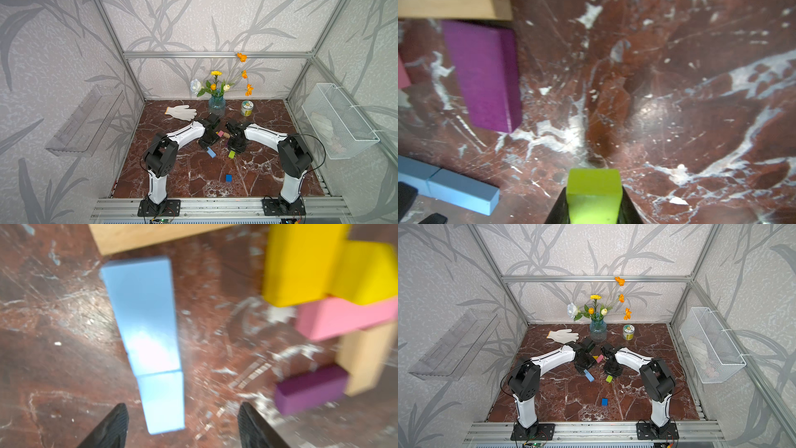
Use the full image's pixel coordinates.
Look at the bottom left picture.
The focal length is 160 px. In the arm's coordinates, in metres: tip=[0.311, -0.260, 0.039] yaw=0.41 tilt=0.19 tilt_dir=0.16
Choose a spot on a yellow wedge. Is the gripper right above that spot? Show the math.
Yellow wedge: pixel (366, 273)
Going straight down, the gripper lands at: (180, 389)
Offset right in the picture ≈ 0.085 m
Offset up in the picture ≈ 0.072 m
Picture right, in the arm's axes = (cos(yaw), sin(yaw)) = (cos(0.41), sin(0.41)) = (0.917, 0.399)
Picture up, in the arm's axes = (-sin(yaw), cos(yaw)) = (-0.399, 0.917)
Move = offset right × picture right + offset up × picture up = 0.085 × (0.917, 0.399) + 0.072 × (-0.399, 0.917) = (0.049, 0.100) m
Goal = tip + move = (0.311, -0.260) + (0.049, 0.100) = (0.360, -0.160) m
Length of the move = √(0.049² + 0.100²) = 0.111 m
Lined up (within 0.02 m)? 0.111 ≥ 0.02, so no
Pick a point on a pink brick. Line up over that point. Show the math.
Pink brick: pixel (348, 317)
Going straight down, the gripper lands at: (180, 389)
Offset right in the picture ≈ 0.108 m
Offset up in the picture ≈ 0.043 m
Picture right, in the arm's axes = (cos(yaw), sin(yaw)) = (cos(0.41), sin(0.41)) = (0.917, 0.399)
Picture up, in the arm's axes = (-sin(yaw), cos(yaw)) = (-0.399, 0.917)
Move = offset right × picture right + offset up × picture up = 0.108 × (0.917, 0.399) + 0.043 × (-0.399, 0.917) = (0.082, 0.083) m
Goal = tip + move = (0.311, -0.260) + (0.082, 0.083) = (0.393, -0.177) m
Length of the move = √(0.082² + 0.083²) = 0.117 m
Lined up before the move (within 0.02 m)? 0.117 ≥ 0.02, so no
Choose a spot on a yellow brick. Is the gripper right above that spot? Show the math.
Yellow brick: pixel (302, 241)
Going straight down, the gripper lands at: (180, 389)
Offset right in the picture ≈ 0.059 m
Offset up in the picture ≈ 0.085 m
Picture right, in the arm's axes = (cos(yaw), sin(yaw)) = (cos(0.41), sin(0.41)) = (0.917, 0.399)
Picture up, in the arm's axes = (-sin(yaw), cos(yaw)) = (-0.399, 0.917)
Move = offset right × picture right + offset up × picture up = 0.059 × (0.917, 0.399) + 0.085 × (-0.399, 0.917) = (0.020, 0.101) m
Goal = tip + move = (0.311, -0.260) + (0.020, 0.101) = (0.331, -0.159) m
Length of the move = √(0.020² + 0.101²) = 0.103 m
Lined up (within 0.02 m)? 0.103 ≥ 0.02, so no
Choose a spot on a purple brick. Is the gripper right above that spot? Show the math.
Purple brick: pixel (311, 391)
Going straight down, the gripper lands at: (180, 389)
Offset right in the picture ≈ 0.114 m
Offset up in the picture ≈ -0.026 m
Picture right, in the arm's axes = (cos(yaw), sin(yaw)) = (cos(0.41), sin(0.41)) = (0.917, 0.399)
Picture up, in the arm's axes = (-sin(yaw), cos(yaw)) = (-0.399, 0.917)
Move = offset right × picture right + offset up × picture up = 0.114 × (0.917, 0.399) + (-0.026) × (-0.399, 0.917) = (0.115, 0.022) m
Goal = tip + move = (0.311, -0.260) + (0.115, 0.022) = (0.426, -0.238) m
Length of the move = √(0.115² + 0.022²) = 0.117 m
Lined up (within 0.02 m)? 0.117 ≥ 0.02, so no
